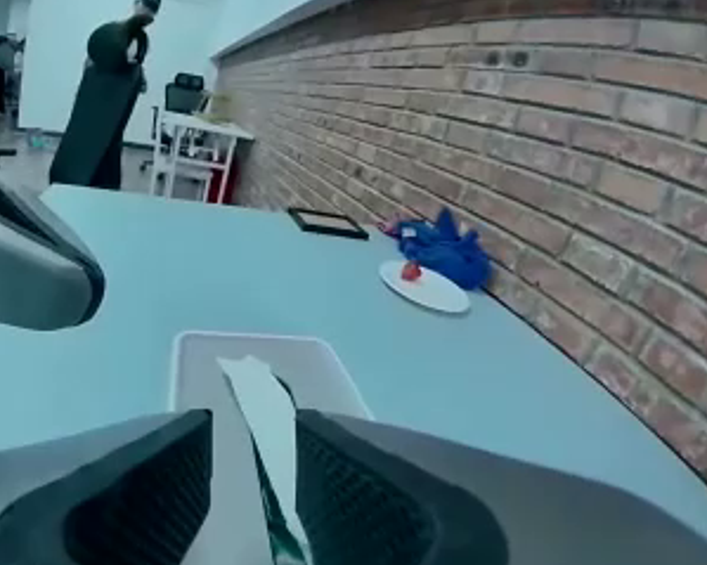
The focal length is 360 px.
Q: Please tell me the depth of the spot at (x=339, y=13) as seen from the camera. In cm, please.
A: 123.2 centimetres
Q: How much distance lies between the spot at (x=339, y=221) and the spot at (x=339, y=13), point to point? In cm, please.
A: 104.6 centimetres
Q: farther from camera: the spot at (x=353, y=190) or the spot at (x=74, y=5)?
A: the spot at (x=74, y=5)
